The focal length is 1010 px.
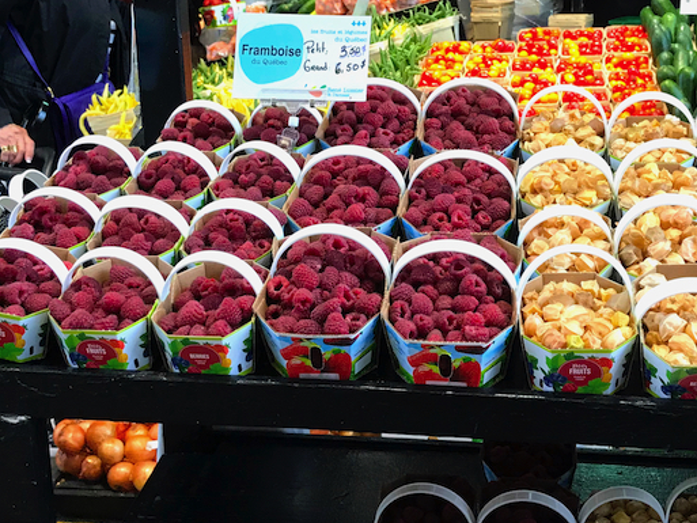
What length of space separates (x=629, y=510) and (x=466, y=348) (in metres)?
0.75

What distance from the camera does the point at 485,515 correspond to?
6.24ft

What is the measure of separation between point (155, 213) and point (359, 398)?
0.53 meters

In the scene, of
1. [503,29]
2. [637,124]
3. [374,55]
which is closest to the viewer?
[637,124]

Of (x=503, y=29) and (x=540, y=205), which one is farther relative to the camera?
(x=503, y=29)

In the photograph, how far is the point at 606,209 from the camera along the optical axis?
68.5 inches

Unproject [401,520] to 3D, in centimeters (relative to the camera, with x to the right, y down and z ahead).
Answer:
(10, 48, 191)

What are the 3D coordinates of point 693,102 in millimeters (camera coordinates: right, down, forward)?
(858, -396, 2489)

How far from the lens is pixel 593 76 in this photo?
2457 mm

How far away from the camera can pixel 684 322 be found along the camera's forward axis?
1.36m

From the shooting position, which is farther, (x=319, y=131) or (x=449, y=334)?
(x=319, y=131)

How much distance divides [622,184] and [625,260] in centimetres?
25

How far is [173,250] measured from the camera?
1614 millimetres

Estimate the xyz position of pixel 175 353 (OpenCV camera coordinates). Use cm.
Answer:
(-24, 13, 145)

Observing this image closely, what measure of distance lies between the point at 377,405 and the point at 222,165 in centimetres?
74

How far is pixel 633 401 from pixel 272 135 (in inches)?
36.9

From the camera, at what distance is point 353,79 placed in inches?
76.7

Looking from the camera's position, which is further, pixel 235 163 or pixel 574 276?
pixel 235 163

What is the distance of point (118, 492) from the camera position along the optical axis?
2935 millimetres

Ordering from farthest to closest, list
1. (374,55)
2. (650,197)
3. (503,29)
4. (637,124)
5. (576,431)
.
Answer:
(503,29) → (374,55) → (637,124) → (650,197) → (576,431)

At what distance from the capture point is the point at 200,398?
57.5 inches

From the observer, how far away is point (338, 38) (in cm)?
194

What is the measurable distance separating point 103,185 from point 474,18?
2464mm
